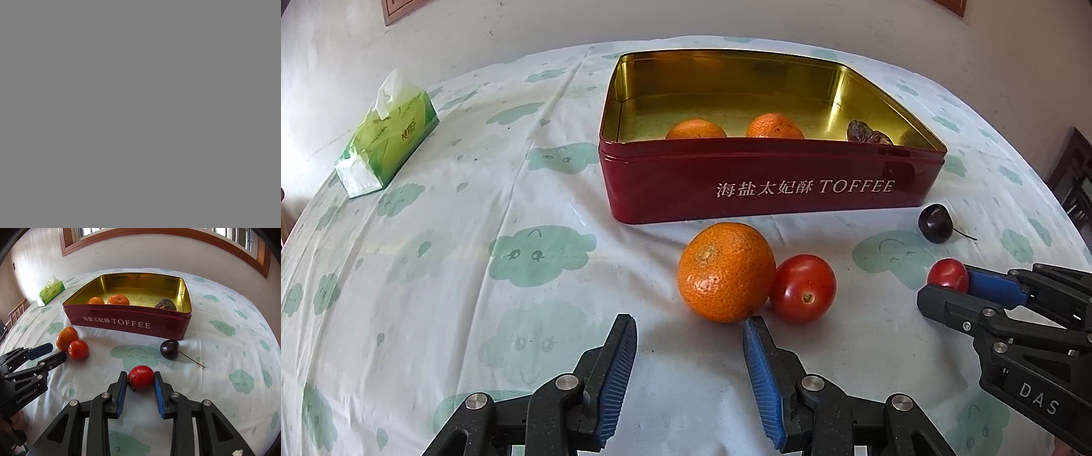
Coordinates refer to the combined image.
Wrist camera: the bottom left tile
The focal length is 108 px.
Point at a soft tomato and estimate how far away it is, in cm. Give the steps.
Pixel: (141, 377)
Edge pixels: (130, 383), (153, 371)
Span in the image = √((153 − 130)² + (383 − 371)²) = 26 px
Actual span ≈ 2.7 cm
Depth = focal length × actual span / span in the image = 108 × 2.7 / 26 = 11.2 cm
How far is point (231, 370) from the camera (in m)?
0.125
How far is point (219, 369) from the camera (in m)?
0.127
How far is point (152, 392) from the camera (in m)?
0.119
